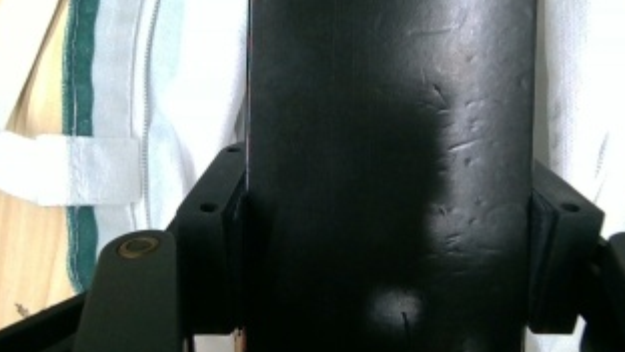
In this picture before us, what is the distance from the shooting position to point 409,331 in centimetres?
7.8

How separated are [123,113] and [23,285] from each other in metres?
0.164

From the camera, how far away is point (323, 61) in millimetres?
81

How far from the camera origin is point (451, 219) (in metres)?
0.078

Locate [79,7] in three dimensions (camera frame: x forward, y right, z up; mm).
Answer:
(150, -78, 57)

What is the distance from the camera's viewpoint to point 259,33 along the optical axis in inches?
3.23

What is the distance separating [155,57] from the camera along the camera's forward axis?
0.182m

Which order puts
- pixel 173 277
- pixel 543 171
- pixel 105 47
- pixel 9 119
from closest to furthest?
pixel 173 277
pixel 543 171
pixel 105 47
pixel 9 119

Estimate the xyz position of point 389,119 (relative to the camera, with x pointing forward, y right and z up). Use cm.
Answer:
(7.9, 1.4, 1.0)

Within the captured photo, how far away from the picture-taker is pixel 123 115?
0.168 meters

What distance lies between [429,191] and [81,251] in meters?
0.127

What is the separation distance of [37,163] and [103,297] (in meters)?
0.107

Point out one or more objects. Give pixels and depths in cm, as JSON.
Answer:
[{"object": "box", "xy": [389, 133], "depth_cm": 7.9}, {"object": "bag", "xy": [167, 53], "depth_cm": 18.3}]

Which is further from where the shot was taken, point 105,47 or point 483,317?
point 105,47

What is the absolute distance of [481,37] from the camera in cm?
7.7

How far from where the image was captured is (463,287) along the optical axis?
78mm

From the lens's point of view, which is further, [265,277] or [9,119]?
[9,119]
